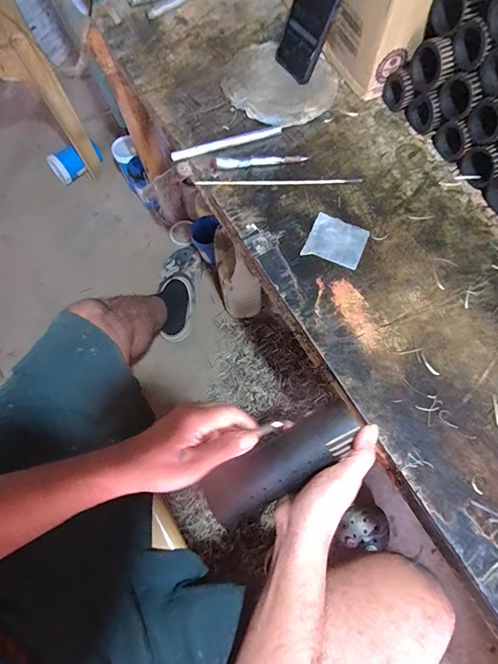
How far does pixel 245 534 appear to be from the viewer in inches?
30.79

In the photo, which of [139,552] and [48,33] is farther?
[48,33]

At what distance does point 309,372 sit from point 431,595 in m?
0.567

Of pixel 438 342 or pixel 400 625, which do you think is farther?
pixel 438 342

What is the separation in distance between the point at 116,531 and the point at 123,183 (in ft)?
3.122

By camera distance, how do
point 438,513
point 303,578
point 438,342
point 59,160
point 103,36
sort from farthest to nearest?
1. point 59,160
2. point 103,36
3. point 438,342
4. point 438,513
5. point 303,578

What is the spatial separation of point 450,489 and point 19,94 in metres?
1.647

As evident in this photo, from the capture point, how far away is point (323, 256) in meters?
0.462

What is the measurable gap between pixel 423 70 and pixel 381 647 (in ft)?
2.162

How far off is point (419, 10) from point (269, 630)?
697mm

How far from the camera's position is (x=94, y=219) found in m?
1.144

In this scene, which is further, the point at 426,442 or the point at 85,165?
the point at 85,165

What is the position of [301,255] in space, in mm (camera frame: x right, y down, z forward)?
(67, -97, 464)

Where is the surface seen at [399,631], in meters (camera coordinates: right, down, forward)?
(0.137, 0.272, 0.332)

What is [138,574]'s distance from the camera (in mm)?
412

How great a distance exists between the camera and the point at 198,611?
0.385 meters

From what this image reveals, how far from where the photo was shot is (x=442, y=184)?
0.502m

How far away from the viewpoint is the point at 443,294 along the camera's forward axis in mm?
444

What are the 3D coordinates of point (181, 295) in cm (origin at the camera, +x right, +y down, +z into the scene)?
(-17.7, -9.7, 95.9)

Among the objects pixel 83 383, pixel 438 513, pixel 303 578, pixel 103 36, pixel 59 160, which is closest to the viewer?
pixel 303 578

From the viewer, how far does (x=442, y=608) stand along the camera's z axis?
347 mm

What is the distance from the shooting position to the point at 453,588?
2.428ft

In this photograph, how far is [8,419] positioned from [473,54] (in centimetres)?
70.6
